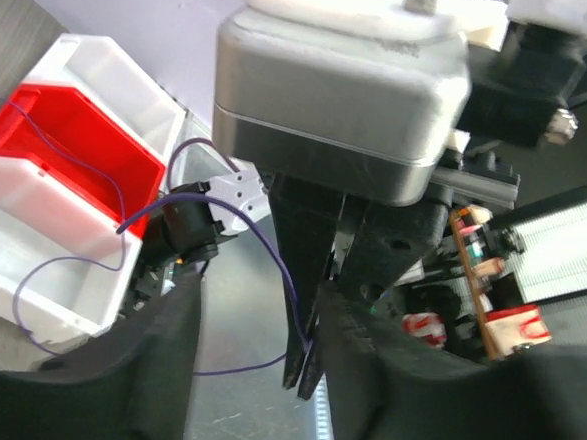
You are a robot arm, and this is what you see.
What's the z-distance of the surface at [425, 65] from the camera? Use centimetres.
Answer:
6.9 centimeters
What's the z-distance of the surface at [12, 302] from the camera? Use centimetres.
Answer:
34.9 centimeters
What's the z-distance of the surface at [397, 368] from the camera? Use centimetres.
Answer:
6.5 centimeters
What's the z-distance of the surface at [18, 73] from the camera? Use centimetres.
Answer:
49.9 centimeters
What's the z-distance of the surface at [195, 160] from the camera? Use centimetres.
Answer:
73.8 centimeters
What's the z-distance of the surface at [404, 176] from the camera? Use centimetres.
Answer:
8.2 centimeters
How far is the surface at [435, 8] from me, looking through this camera? Use centimetres.
Answer:
7.5 centimeters
